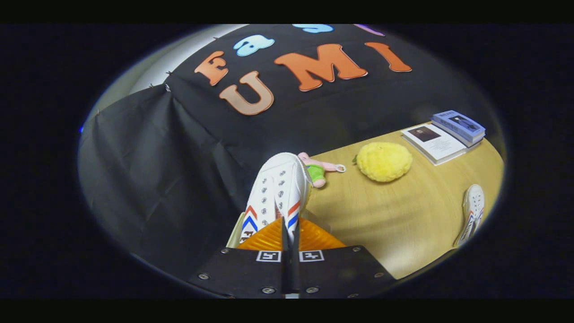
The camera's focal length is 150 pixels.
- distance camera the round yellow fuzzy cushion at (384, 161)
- 0.336 m or so.
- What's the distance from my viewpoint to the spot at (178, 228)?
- Approximately 0.602 m.
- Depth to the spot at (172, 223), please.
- Looks like 0.579 m.
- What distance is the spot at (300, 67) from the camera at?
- I'd say 0.533 m.
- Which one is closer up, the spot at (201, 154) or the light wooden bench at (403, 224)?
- The nearer one is the light wooden bench at (403, 224).
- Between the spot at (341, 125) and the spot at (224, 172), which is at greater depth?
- My answer is the spot at (224, 172).
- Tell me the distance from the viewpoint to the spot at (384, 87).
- Roughly 0.490 m from the viewpoint.
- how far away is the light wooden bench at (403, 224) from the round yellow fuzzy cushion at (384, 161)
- Estimated: 0.195 m.
